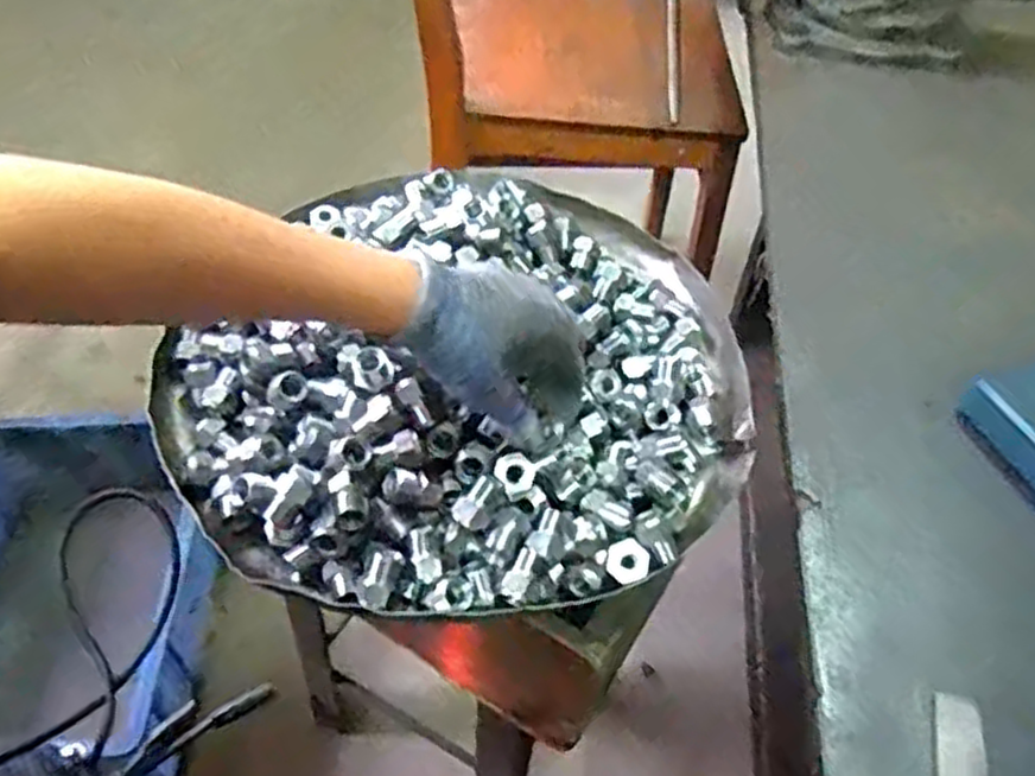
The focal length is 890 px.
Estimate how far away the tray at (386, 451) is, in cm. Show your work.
Endpoints: (150, 393), (748, 393)
True size ≈ 38.9 cm
Size in the image = 748 - 150 = 598 px
Distance = focal length * true size / size in the image = 890 * 38.9 / 598 = 57.9 cm
